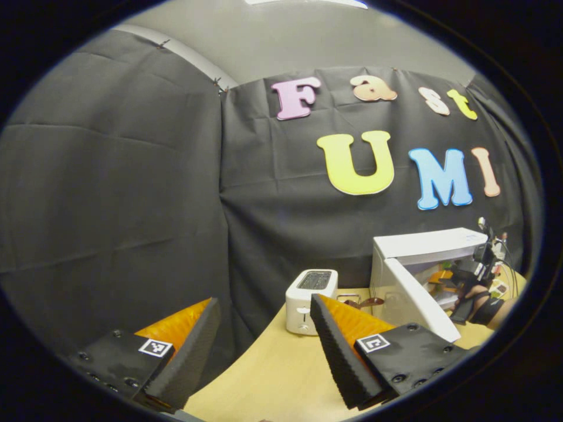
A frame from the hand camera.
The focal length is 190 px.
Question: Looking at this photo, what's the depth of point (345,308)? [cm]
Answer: 11.5cm.

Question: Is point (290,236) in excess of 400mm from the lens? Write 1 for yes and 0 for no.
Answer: 1

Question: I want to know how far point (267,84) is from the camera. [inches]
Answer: 38.4in.

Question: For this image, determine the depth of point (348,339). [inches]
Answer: 3.0in.

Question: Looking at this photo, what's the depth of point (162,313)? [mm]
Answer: 459mm.

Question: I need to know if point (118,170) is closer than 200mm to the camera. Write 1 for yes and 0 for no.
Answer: 0

